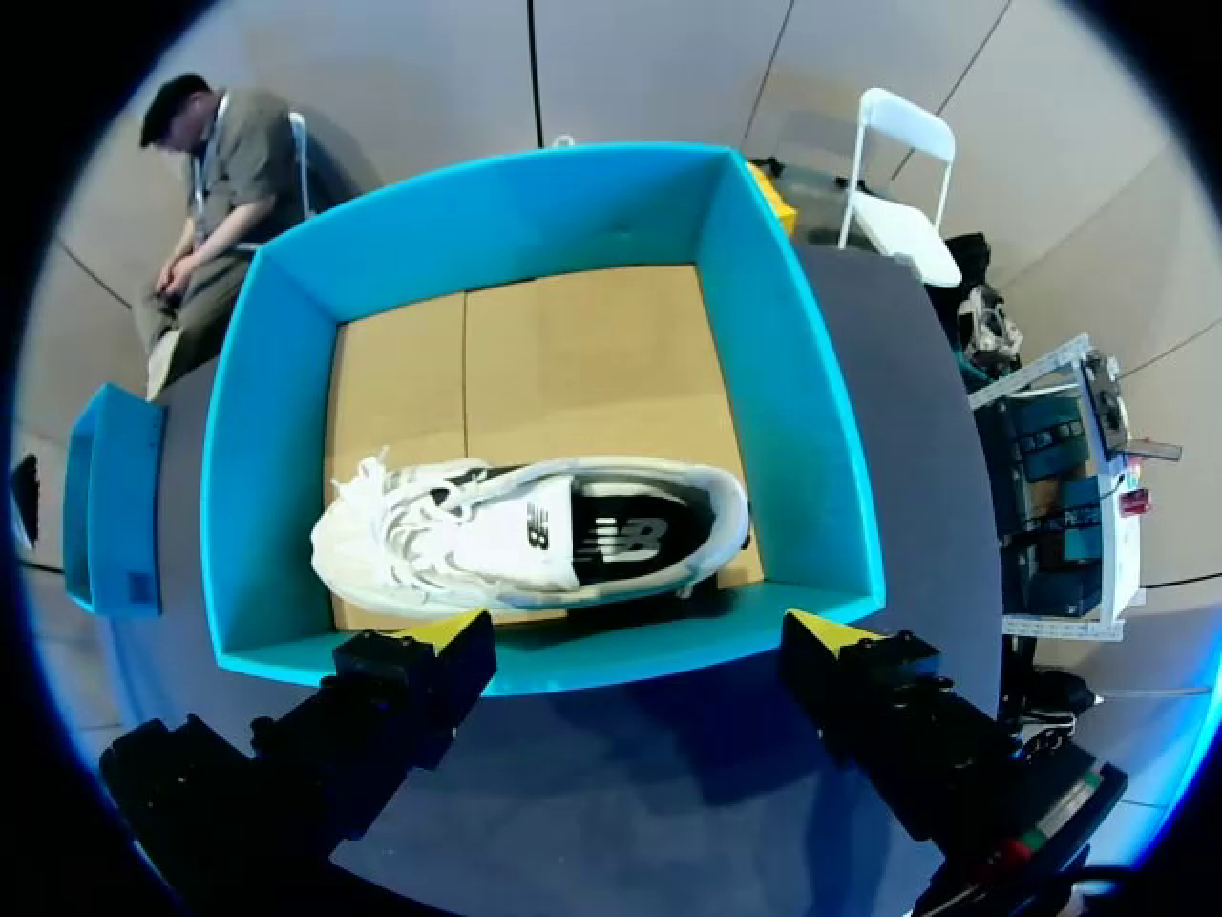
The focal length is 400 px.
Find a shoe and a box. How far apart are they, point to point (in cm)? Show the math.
Shoe: at (566, 533), depth ≈ 17.5 cm
Box: at (520, 218), depth ≈ 24.8 cm
Difference across the image ≈ 22.2 cm
Depth difference = 24.8 - 17.5 = 7.3 cm
Straight-line distance = √(difference across the image² + depth difference²) = √(22.2² + 7.3²) = 23.4 cm
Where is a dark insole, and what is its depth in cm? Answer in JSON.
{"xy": [625, 535], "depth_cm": 24.4}
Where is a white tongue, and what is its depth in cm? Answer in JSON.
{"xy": [516, 539], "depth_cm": 18.0}
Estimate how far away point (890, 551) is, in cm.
30.4
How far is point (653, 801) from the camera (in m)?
0.24
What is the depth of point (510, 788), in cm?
23.8
